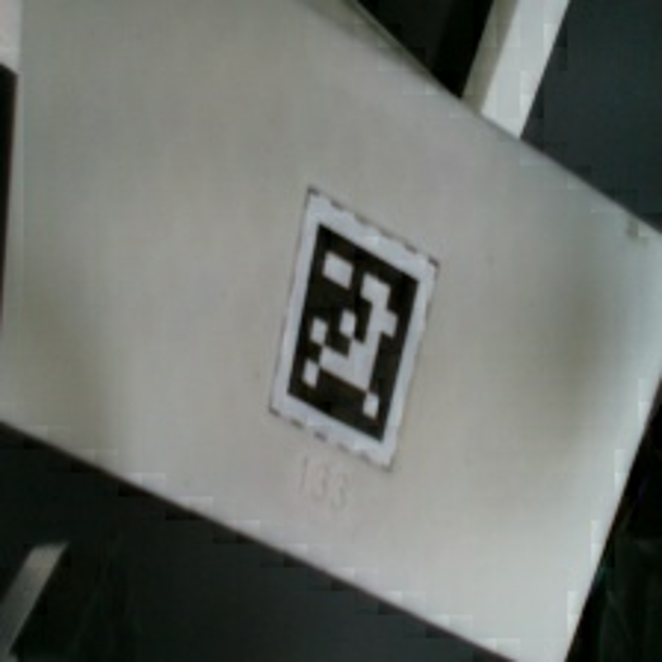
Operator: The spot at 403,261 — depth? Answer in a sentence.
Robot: The depth is 3.3 inches.
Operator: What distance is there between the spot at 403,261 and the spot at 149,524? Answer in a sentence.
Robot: It comes to 10.1 inches.
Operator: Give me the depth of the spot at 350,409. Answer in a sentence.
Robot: It's about 3.5 inches away.
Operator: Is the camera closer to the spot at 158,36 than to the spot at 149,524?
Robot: yes
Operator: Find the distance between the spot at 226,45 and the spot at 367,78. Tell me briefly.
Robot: Best guess: 0.9 inches.
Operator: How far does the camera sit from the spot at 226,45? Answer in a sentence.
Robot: It's about 2.9 inches away.
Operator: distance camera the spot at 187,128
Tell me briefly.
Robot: Close to 3.0 inches.
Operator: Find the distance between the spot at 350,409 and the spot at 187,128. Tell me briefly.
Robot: Around 1.6 inches, point to point.
